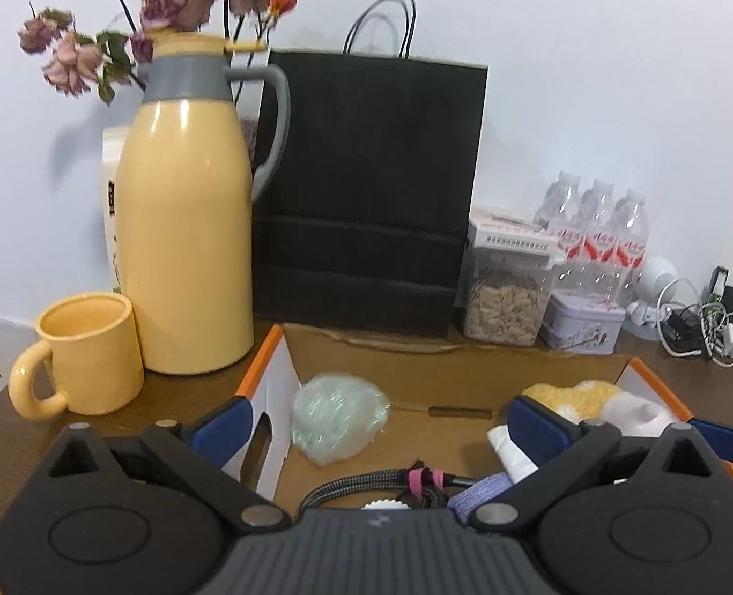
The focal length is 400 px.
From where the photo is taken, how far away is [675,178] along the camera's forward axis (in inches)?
19.90

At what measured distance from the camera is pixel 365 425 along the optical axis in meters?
0.25

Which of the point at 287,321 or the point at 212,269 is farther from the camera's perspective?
the point at 287,321

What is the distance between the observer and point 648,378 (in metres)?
0.28

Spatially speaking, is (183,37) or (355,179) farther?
(355,179)

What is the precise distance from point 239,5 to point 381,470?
440mm

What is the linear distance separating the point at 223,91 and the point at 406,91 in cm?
19.8

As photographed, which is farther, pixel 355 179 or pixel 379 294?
pixel 379 294

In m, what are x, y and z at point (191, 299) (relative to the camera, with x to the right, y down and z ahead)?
(-0.155, 0.001, 0.331)

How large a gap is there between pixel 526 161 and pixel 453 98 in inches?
7.48

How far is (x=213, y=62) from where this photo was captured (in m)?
0.29

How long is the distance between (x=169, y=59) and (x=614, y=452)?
39.1 centimetres

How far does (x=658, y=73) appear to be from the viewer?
444 millimetres

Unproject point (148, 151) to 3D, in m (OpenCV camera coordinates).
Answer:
(-0.184, -0.123, 0.286)

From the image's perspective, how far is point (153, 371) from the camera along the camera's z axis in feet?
1.13

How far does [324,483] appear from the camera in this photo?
0.26 meters

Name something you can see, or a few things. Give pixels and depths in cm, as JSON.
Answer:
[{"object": "yellow mug", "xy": [89, 355], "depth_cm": 25.9}, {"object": "cardboard box", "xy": [437, 355], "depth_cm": 32.1}, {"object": "black paper bag", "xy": [368, 194], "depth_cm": 44.1}, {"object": "yellow thermos jug", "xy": [185, 237], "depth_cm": 31.3}, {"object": "seed jar", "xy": [507, 307], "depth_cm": 46.1}, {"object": "tin", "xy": [582, 323], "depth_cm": 45.9}]

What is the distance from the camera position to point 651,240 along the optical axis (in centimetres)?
54.8
